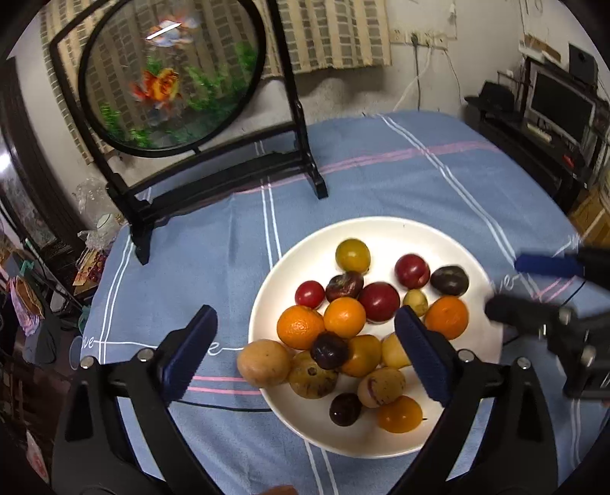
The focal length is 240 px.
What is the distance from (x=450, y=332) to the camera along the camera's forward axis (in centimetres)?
17.4

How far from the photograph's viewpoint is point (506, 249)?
0.760ft

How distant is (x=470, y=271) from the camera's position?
21.1cm

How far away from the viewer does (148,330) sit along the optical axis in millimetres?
255

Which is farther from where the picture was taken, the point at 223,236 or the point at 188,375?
the point at 223,236

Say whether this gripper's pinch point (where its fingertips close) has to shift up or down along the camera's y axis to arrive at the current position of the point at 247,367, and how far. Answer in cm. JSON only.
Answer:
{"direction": "down", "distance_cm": 6.5}

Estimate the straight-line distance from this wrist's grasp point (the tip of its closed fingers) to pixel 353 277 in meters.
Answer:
0.104

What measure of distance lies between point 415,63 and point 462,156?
2.603 feet

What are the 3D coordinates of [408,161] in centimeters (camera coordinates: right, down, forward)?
(18.6, -14.3, 37.2)

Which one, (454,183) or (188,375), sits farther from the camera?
(454,183)

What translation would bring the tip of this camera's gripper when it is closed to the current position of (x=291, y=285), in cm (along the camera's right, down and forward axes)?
(-1.4, 1.3, 12.3)

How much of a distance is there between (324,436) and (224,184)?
387 millimetres

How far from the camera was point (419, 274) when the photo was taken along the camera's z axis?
211 mm

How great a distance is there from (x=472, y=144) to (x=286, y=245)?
45.1cm

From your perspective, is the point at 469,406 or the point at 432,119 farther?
the point at 432,119

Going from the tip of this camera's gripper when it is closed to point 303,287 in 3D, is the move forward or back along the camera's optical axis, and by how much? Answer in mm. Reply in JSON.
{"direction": "forward", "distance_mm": 101}

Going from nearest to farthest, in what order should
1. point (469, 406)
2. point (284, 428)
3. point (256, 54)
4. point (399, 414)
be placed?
point (469, 406) → point (399, 414) → point (284, 428) → point (256, 54)

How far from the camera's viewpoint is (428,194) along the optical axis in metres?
0.319

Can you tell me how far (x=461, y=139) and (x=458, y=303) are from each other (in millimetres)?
408

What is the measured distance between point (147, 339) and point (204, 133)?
312mm

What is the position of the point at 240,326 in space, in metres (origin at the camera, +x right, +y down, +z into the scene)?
(-0.074, 0.097, 0.249)

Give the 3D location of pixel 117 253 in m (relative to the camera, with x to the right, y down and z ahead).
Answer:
(-0.382, 0.024, 0.365)

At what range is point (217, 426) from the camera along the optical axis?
17.2cm

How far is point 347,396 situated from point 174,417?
0.633 ft

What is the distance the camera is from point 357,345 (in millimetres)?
180

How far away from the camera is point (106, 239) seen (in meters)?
0.795

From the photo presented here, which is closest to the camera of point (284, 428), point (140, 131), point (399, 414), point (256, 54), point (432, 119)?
point (399, 414)
